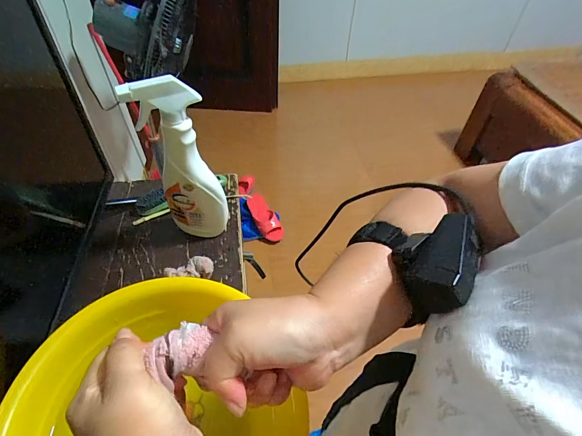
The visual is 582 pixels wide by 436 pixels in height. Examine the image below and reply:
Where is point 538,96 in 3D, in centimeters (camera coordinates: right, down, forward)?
(113.5, -56.1, 169.1)

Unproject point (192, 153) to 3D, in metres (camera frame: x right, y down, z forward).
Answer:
(-0.135, -0.087, 0.457)

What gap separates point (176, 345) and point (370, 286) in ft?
0.440

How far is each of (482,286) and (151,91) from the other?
14.75 inches

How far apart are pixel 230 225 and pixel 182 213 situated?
0.091 m

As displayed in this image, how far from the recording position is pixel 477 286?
222 millimetres

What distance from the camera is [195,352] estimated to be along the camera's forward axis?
221 millimetres

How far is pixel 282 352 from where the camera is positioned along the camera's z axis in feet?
0.675

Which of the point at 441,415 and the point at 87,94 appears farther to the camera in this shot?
the point at 87,94

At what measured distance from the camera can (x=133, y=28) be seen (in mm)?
964

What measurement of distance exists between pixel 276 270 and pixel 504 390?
130.0cm

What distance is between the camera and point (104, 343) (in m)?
0.379

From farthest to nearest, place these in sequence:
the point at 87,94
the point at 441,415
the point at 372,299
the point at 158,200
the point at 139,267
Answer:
the point at 87,94 → the point at 158,200 → the point at 139,267 → the point at 372,299 → the point at 441,415

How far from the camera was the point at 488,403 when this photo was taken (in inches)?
7.11

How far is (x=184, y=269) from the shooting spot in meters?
0.494

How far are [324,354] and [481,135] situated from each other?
208.1cm

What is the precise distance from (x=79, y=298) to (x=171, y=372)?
1.215 feet

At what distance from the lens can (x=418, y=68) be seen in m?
2.558

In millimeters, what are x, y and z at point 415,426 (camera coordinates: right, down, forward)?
(70, 120, 204)

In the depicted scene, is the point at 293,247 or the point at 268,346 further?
the point at 293,247

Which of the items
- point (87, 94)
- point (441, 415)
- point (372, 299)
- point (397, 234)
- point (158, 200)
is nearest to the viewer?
point (441, 415)

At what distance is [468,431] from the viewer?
0.587 ft

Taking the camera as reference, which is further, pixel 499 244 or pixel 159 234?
pixel 159 234
